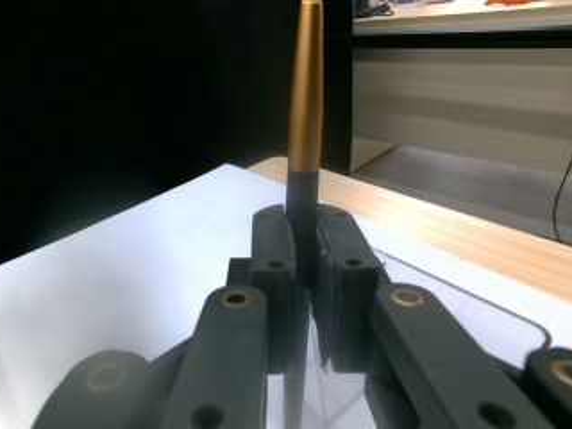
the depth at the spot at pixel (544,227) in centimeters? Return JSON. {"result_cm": 140}
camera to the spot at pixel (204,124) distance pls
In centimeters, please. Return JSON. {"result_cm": 101}
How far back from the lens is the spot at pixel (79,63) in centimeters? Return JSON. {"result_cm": 79}
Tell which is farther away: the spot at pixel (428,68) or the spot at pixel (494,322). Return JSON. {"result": "spot at pixel (428,68)"}
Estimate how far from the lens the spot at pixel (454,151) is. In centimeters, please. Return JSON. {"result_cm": 150}
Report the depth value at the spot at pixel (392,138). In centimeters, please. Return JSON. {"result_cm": 166}
